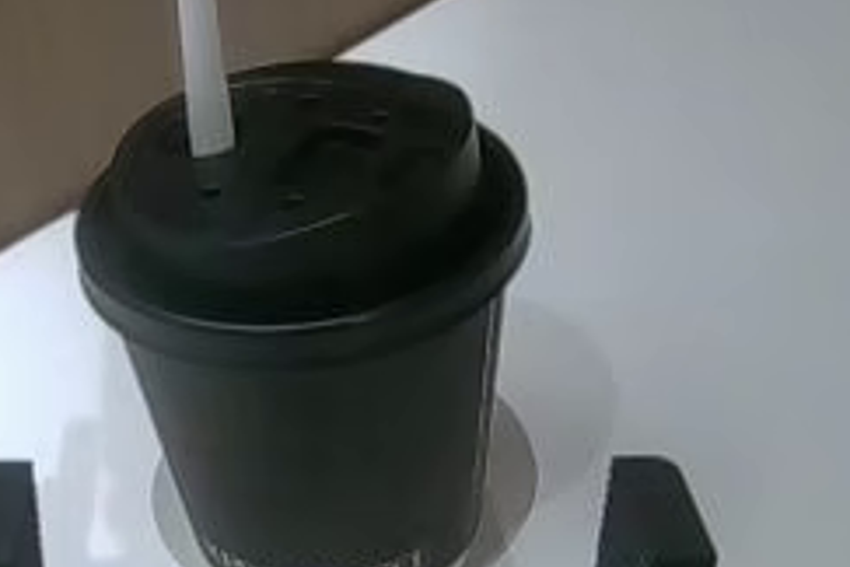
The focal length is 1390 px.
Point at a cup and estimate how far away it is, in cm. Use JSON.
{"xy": [295, 285], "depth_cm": 23.6}
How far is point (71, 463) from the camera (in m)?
0.368
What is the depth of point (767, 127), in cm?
47.3
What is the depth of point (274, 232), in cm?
23.6
